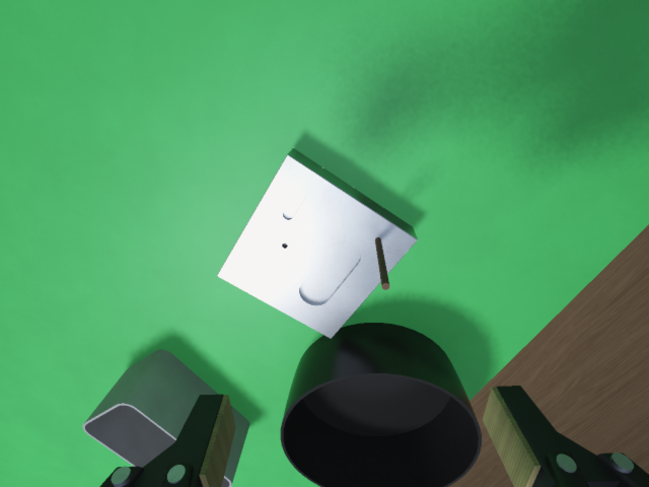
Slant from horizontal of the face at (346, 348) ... 86°
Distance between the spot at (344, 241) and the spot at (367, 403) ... 17.4 centimetres
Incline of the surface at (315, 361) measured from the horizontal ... 86°
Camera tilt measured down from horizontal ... 64°
